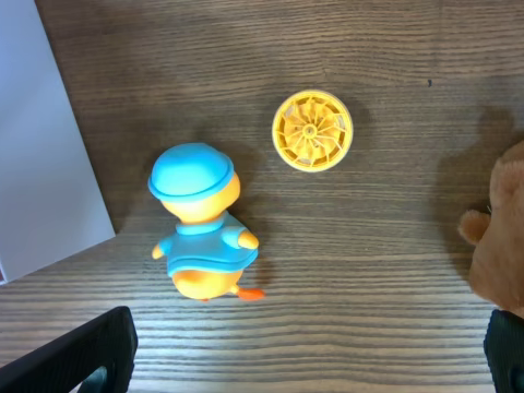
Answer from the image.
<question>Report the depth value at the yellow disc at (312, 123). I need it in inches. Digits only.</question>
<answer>8.8</answer>
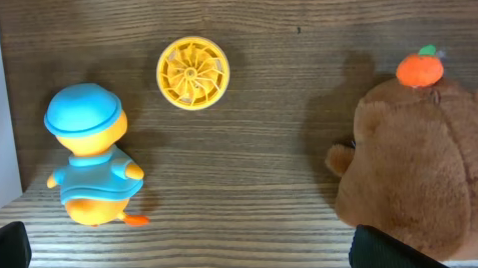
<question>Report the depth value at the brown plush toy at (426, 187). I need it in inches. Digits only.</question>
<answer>6.9</answer>
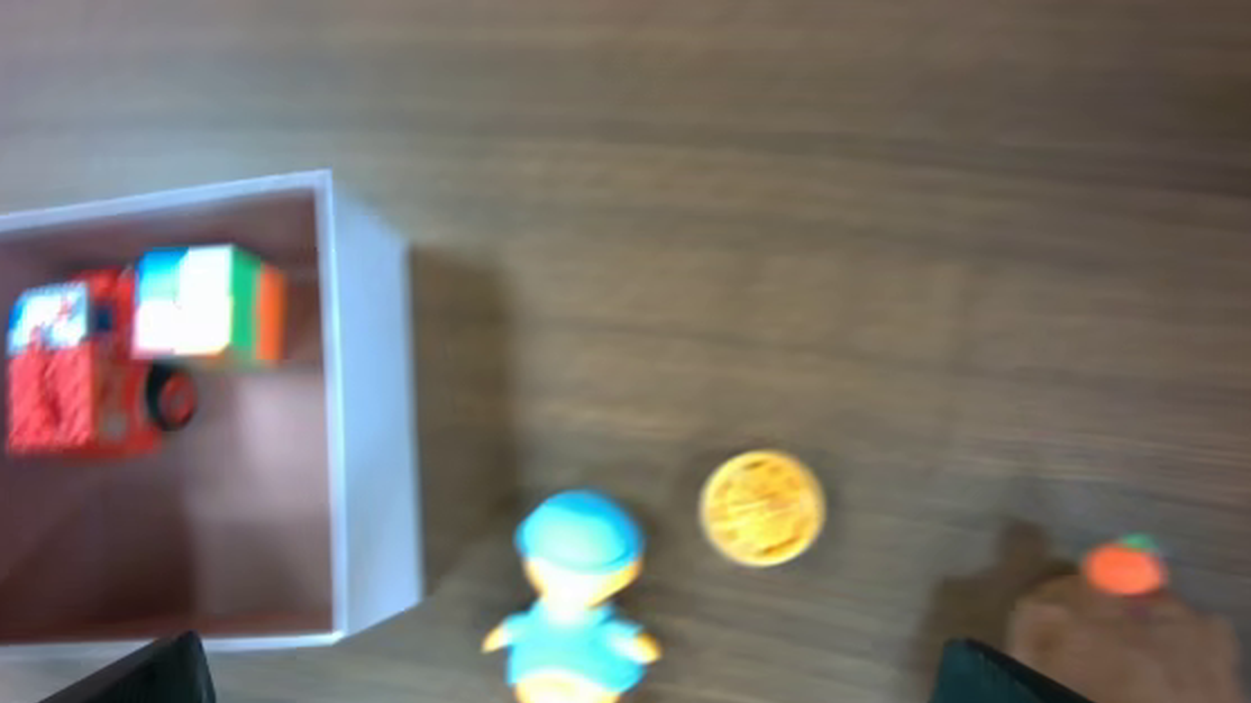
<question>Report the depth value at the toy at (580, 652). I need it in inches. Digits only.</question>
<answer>12.5</answer>
